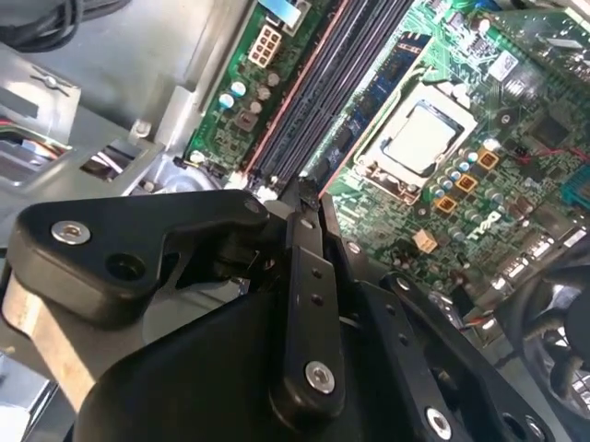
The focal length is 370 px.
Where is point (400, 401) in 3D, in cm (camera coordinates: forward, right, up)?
(6.5, 1.9, -3.3)

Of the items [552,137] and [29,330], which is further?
[552,137]

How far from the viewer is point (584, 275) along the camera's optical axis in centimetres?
19.4

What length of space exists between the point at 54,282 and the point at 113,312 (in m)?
0.012

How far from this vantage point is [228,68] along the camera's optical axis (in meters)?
0.204

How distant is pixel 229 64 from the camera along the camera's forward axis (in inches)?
8.04

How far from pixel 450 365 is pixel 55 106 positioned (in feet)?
0.638

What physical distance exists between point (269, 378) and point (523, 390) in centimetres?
22.3

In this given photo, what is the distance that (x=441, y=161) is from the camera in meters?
0.227

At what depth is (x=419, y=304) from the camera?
0.109 metres

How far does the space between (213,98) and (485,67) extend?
0.155m

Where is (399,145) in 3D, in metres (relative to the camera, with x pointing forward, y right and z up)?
(0.221, 0.064, 0.046)

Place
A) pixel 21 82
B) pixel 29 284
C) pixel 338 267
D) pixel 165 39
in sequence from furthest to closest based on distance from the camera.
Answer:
pixel 165 39 → pixel 21 82 → pixel 338 267 → pixel 29 284

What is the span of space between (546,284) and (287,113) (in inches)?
7.06

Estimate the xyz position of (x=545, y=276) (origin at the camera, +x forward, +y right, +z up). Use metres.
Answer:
(0.212, 0.148, -0.033)

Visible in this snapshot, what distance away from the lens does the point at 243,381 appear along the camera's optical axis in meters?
0.064

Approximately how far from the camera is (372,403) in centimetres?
7.0

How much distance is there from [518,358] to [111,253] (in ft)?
0.821

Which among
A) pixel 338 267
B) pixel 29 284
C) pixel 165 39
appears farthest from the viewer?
pixel 165 39

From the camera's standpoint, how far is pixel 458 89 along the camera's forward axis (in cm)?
20.6

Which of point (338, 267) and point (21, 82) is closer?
point (338, 267)

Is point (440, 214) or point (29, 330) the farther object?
point (440, 214)

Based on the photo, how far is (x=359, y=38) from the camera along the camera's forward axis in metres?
0.190
